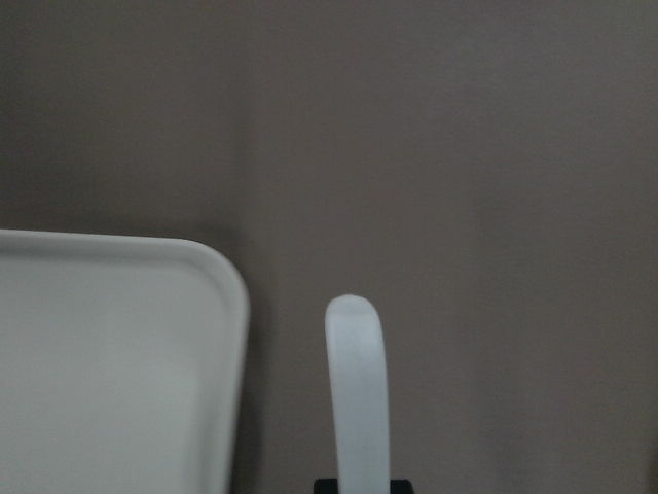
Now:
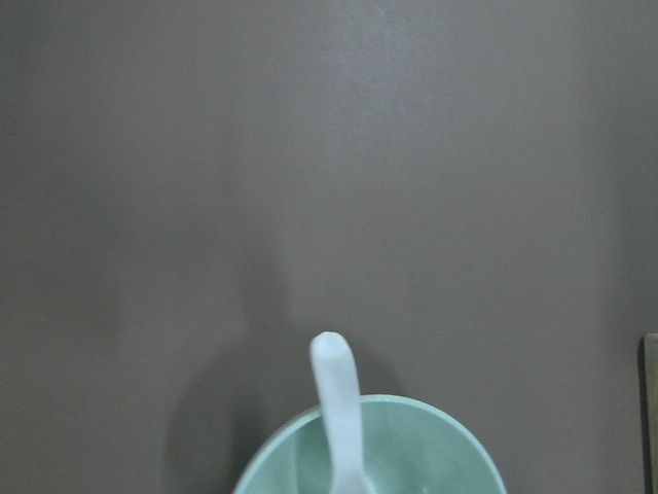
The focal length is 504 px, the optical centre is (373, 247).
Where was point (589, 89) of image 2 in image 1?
out of view
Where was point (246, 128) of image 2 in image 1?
[642, 189]
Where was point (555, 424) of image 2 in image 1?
out of view
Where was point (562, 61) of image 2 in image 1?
out of view
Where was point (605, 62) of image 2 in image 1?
out of view
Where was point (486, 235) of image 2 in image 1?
out of view
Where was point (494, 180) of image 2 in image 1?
out of view
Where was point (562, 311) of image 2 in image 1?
out of view
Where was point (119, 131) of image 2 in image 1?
[546, 204]
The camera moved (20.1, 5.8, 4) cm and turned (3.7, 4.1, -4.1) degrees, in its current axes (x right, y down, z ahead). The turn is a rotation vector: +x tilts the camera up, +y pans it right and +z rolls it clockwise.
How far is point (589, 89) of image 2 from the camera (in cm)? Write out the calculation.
In image 1: out of view, so can't triangulate
Estimated depth ≈ 30.5 cm
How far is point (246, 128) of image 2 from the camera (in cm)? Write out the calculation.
In image 1: (642, 189)
Lens distortion: small
Corrected for the turn = (642, 189) rotated by (-3.7, -4.1, 4.1) degrees = (598, 241)
Disparity in x = 598 - 246 = 352 px
Pixels from centre = 598 - 373 = 225 px
Depth = (focal length · move right - pixels from centre · move ahead) / disparity = (504 · 20.1 - 225 · 4) / 352 = (10130.4 - 900) / 352 = 9230.4 / 352 = 26.2 cm
